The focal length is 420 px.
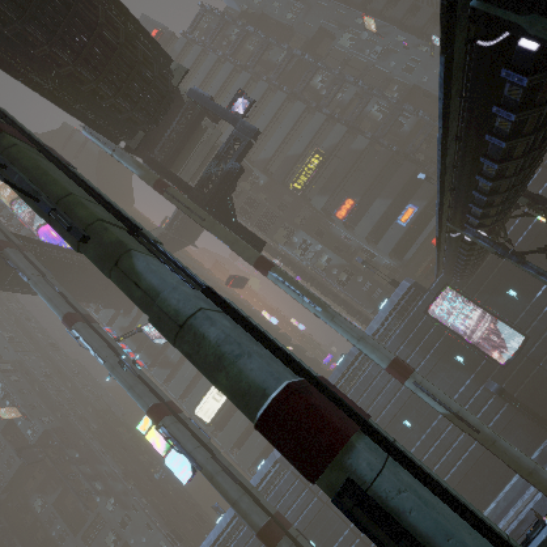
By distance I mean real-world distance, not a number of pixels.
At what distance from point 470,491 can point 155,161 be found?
31693 millimetres

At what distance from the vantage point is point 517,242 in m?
30.4

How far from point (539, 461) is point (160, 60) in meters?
33.1

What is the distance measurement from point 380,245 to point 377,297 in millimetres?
5459

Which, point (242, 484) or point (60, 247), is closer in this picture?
point (242, 484)

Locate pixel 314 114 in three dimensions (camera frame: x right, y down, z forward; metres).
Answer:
(4.97, -19.06, 51.44)

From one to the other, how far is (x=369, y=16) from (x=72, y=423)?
6678 centimetres

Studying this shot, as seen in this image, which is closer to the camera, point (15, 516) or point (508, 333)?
point (508, 333)

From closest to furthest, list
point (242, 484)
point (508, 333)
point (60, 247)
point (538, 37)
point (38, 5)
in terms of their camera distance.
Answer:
point (538, 37), point (38, 5), point (242, 484), point (508, 333), point (60, 247)

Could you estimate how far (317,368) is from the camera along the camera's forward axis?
57.2 meters

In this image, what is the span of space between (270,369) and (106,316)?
184 feet

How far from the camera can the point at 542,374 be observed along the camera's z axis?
28331mm

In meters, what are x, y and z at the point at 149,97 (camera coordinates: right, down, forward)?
(-6.63, -9.37, 22.92)

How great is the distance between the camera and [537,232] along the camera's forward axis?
3004 cm

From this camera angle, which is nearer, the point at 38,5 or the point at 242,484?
the point at 38,5

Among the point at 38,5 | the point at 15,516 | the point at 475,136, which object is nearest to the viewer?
the point at 475,136

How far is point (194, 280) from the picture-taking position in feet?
25.1

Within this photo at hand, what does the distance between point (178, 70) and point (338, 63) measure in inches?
1324

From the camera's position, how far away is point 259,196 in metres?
53.0

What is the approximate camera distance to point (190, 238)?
5060 cm

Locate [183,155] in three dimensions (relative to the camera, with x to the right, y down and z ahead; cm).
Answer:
(-785, -1025, 3715)

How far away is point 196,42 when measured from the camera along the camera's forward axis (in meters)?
58.1

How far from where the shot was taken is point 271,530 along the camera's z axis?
20.6 meters
